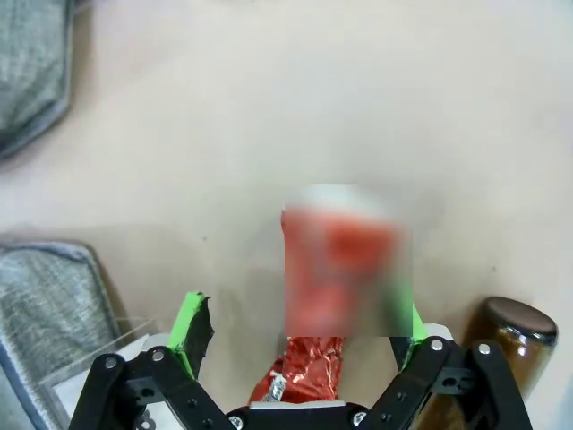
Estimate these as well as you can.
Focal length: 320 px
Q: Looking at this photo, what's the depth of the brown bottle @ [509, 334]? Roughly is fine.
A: About 5 inches.
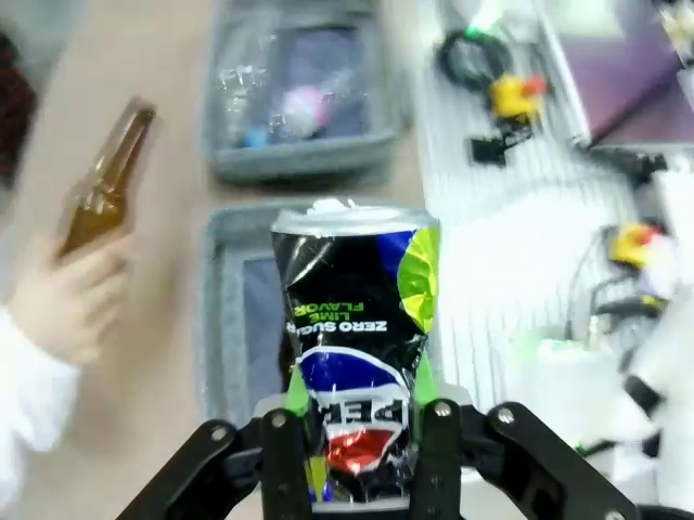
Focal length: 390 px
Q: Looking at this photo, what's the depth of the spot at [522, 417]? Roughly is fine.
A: About 4 inches.
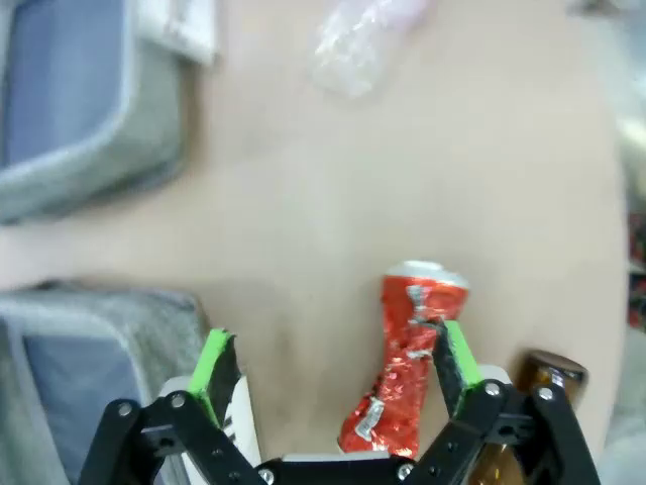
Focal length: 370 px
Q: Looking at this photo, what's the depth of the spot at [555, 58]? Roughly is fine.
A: About 9 inches.
